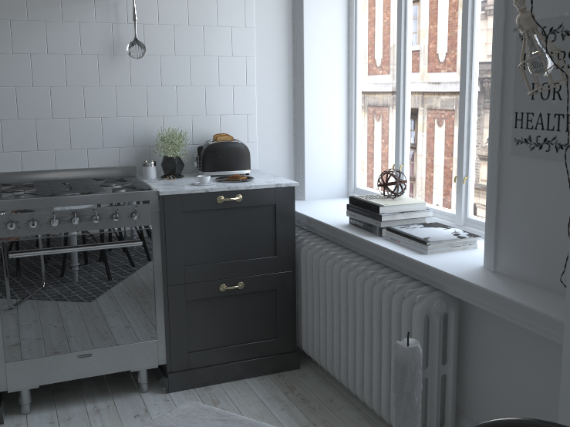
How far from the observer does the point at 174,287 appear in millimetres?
3417

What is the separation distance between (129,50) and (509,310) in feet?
7.94

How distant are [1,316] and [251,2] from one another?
2166mm

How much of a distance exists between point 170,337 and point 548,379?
186 centimetres

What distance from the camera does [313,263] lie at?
3.49 meters

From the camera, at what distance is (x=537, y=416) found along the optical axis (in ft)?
7.84

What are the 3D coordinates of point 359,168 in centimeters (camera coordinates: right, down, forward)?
(46, -28, 422)

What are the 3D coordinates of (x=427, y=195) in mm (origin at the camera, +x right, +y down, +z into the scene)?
(746, -95, 3548)

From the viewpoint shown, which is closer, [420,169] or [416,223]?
[416,223]

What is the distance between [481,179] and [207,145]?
1517mm

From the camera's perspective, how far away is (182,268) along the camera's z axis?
11.2 feet

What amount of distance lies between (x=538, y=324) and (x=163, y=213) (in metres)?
1.86

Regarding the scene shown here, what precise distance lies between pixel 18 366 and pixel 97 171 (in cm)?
112

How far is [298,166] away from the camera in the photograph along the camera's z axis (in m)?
4.20

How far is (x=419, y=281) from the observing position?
2.81m

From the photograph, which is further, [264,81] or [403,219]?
[264,81]

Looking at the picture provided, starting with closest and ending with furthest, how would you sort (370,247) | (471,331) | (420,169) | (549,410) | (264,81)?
(549,410) → (471,331) → (370,247) → (420,169) → (264,81)

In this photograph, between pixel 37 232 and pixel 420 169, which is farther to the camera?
pixel 420 169

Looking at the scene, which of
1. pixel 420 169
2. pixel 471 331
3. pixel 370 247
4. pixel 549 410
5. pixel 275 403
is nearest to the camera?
pixel 549 410

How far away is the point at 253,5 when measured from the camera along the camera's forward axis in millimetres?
3964

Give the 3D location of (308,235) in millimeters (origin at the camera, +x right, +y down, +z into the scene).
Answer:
(128, 121, 3777)

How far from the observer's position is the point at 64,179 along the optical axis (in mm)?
3712

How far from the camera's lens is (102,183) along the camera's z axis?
378 centimetres
